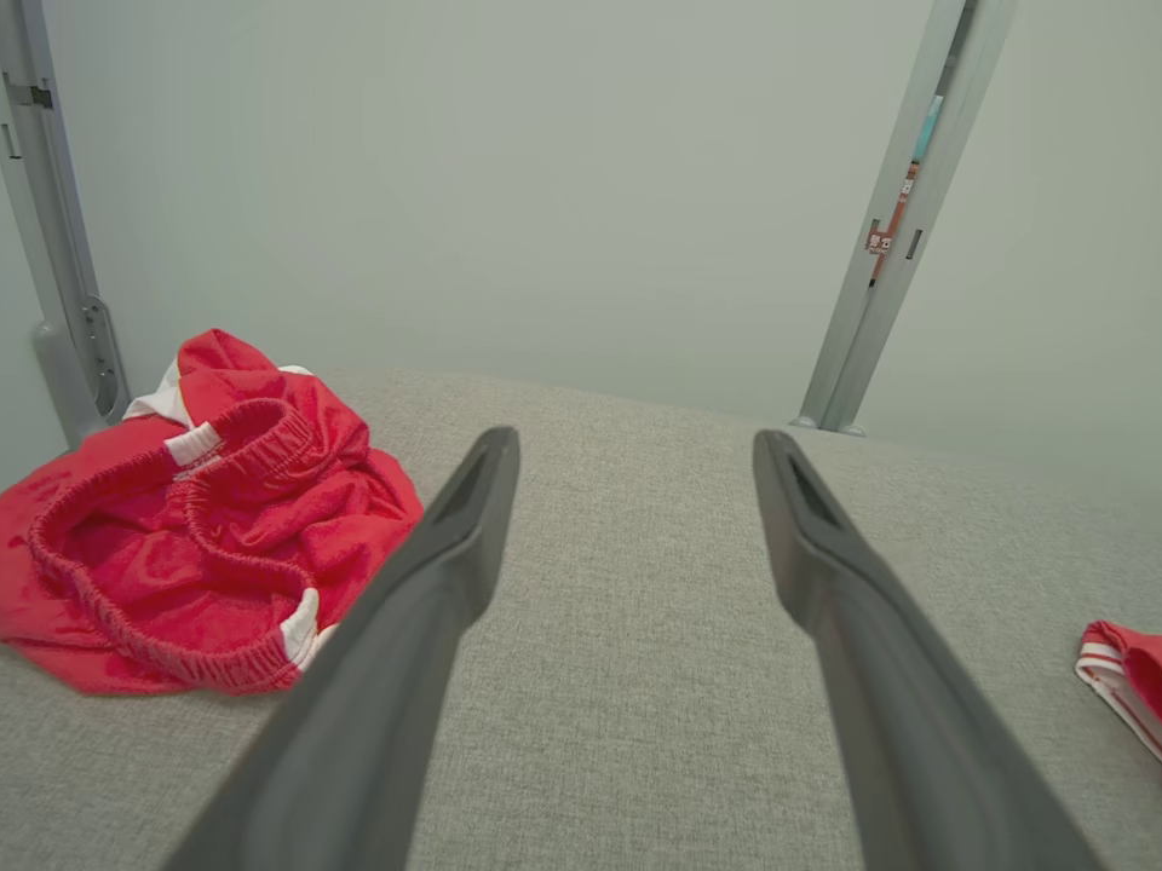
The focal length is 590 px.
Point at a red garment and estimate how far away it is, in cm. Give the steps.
Position in the image: (178, 554)
Edge pixels: (72, 685), (310, 375)
Apparent span = √((310 − 72)² + (685 − 375)²) = 391 px
Real span ≈ 15.8 cm
Distance from the camera = focal length × real span / apparent span = 590 × 15.8 / 391 = 23.8 cm
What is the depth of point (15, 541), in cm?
23.7
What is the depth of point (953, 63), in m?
0.605
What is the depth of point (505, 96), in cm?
64.4
